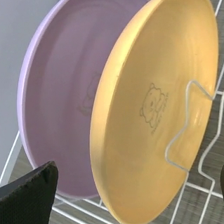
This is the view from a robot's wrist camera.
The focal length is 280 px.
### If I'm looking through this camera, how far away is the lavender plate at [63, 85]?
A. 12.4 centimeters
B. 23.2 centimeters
B

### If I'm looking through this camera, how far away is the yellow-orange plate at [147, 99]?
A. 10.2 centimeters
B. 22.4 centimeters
B

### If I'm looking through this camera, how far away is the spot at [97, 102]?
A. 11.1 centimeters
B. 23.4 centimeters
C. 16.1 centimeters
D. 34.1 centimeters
C

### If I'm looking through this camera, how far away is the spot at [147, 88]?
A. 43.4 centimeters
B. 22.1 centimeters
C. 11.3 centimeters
B

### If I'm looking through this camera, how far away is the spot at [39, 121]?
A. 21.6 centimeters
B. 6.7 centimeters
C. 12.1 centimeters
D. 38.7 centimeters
A

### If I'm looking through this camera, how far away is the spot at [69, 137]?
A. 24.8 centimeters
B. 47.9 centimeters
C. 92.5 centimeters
A

